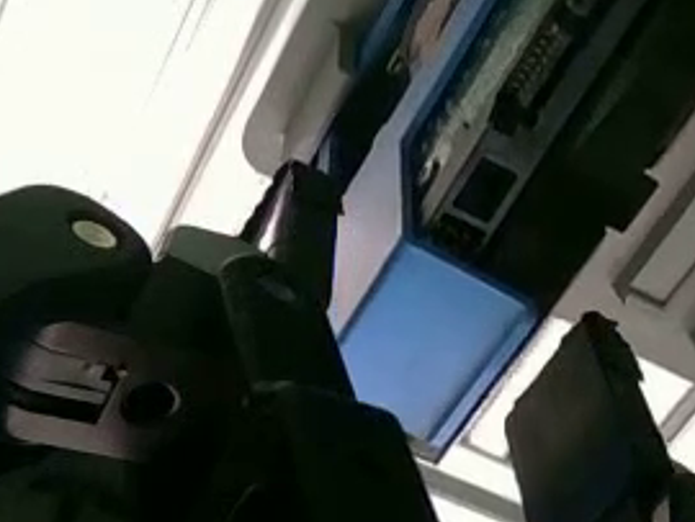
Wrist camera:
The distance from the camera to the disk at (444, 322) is 13.8 cm.
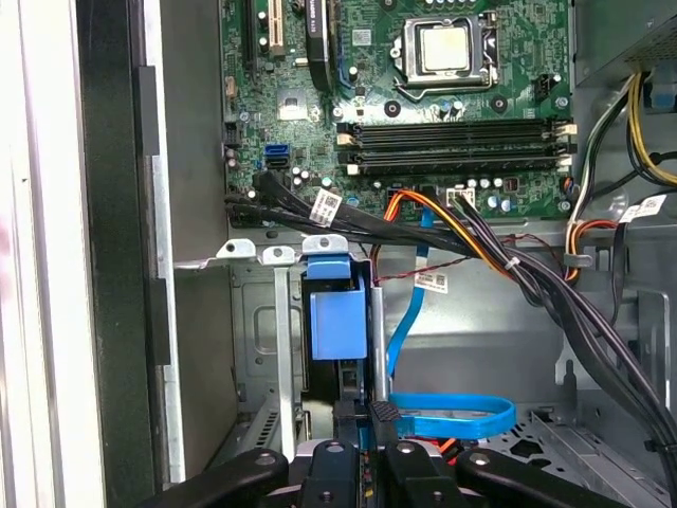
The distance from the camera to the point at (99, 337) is 14.7 cm.
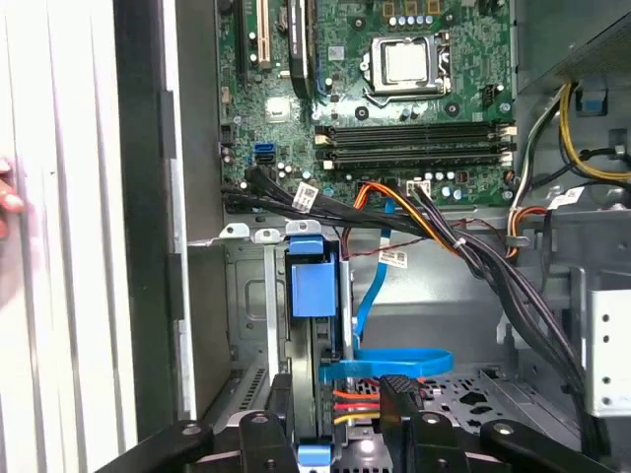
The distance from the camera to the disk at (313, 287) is 19.5 cm.
